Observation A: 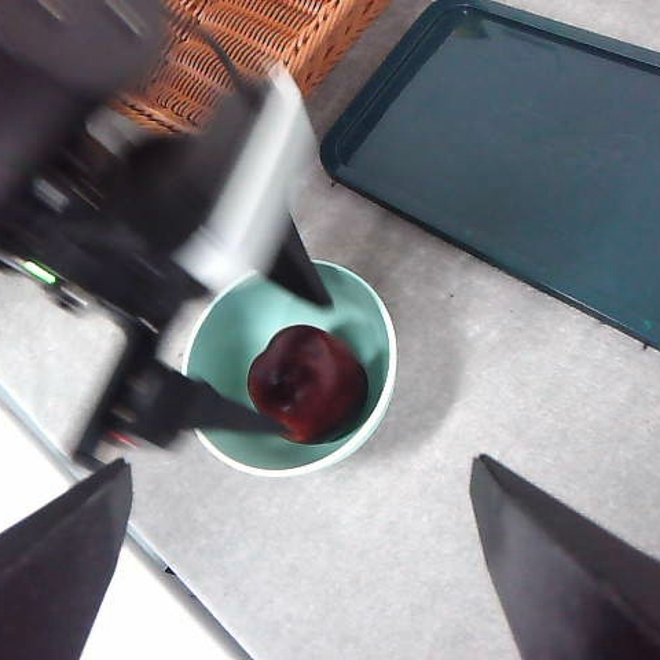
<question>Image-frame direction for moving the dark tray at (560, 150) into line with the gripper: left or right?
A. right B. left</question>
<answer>B.</answer>
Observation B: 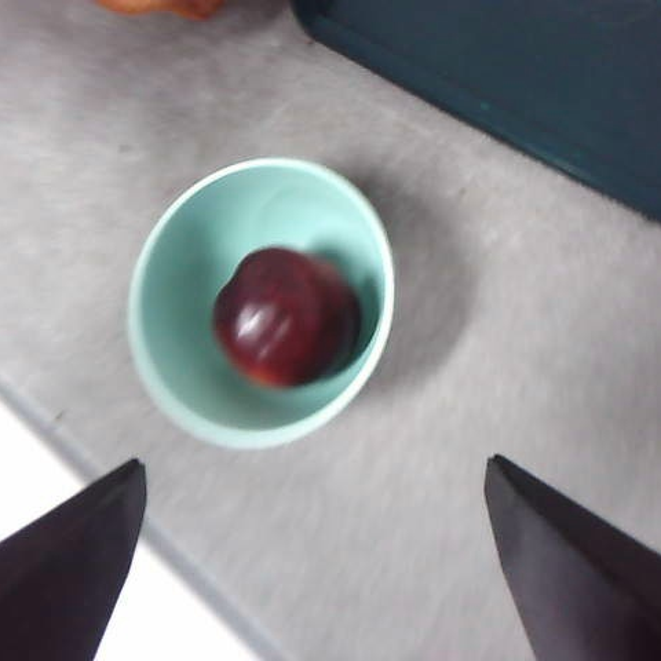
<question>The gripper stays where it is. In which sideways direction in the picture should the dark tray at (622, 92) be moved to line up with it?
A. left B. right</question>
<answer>A.</answer>
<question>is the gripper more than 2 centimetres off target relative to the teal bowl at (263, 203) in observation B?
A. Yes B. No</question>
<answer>A.</answer>
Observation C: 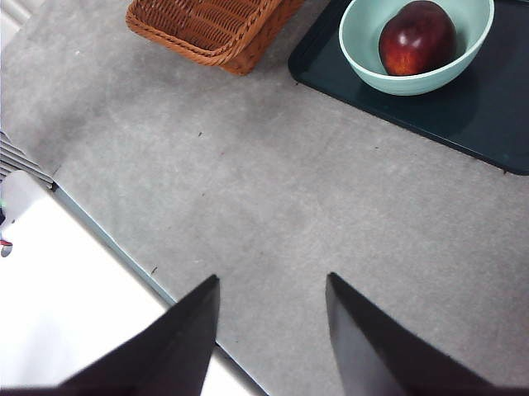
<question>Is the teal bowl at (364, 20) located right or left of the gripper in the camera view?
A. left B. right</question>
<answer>B.</answer>
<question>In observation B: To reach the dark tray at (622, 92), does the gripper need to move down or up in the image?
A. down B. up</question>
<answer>B.</answer>
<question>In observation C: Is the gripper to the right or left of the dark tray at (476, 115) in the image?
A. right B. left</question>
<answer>B.</answer>
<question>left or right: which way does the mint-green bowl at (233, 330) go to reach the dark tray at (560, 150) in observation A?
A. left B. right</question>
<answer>B.</answer>
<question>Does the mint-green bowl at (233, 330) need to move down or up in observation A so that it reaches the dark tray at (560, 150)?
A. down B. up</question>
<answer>B.</answer>
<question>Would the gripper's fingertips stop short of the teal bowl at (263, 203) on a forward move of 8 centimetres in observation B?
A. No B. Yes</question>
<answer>B.</answer>
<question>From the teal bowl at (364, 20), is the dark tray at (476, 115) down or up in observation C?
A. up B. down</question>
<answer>B.</answer>
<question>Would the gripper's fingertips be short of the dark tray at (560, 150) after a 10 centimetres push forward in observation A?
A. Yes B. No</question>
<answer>A.</answer>
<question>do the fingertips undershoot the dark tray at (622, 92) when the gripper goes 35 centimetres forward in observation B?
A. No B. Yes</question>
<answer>A.</answer>
